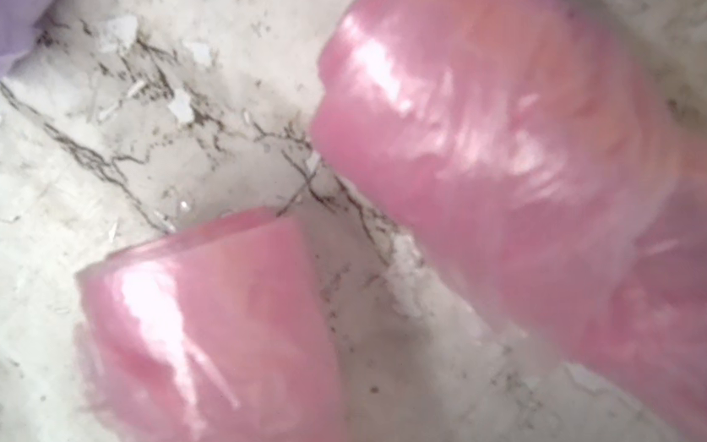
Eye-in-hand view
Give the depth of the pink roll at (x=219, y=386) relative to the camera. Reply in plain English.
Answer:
The depth is 0.073 metres.
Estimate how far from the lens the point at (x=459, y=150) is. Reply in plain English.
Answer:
0.075 metres, roughly.
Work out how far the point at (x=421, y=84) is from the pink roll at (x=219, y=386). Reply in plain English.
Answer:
It comes to 0.045 metres.
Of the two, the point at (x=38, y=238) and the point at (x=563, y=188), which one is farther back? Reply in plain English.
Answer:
My answer is the point at (x=38, y=238).
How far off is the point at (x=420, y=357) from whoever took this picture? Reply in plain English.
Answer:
Approximately 0.110 metres.
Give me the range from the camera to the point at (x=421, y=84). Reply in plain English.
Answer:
Looks like 0.074 metres.
